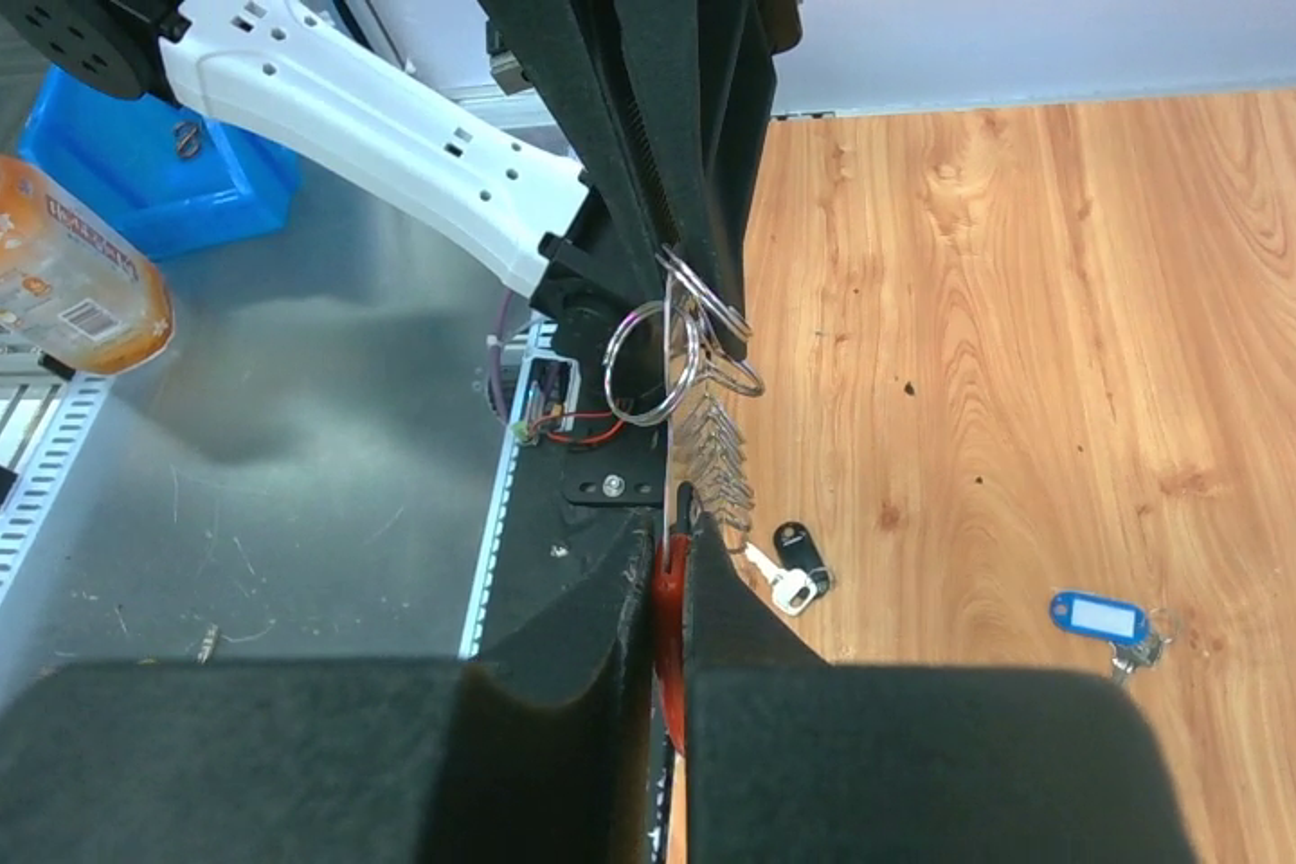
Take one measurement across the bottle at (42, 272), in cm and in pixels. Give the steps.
Physical size ≈ 9.6 cm
Opposite edges: (9, 328), (83, 207)
Size in pixels = sqrt((83 - 9)^2 + (328 - 207)^2) = 142 px
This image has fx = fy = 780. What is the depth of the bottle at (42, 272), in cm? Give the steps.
Depth = focal length * physical size / size in pixels = 780 * 9.6 / 142 = 52.7 cm
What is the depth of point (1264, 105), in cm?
56.2
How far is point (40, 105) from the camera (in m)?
0.59
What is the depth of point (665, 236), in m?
0.16
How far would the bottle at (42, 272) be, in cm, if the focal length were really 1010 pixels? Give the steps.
Depth = focal length * physical size / size in pixels = 1010 * 9.6 / 142 = 68.3 cm
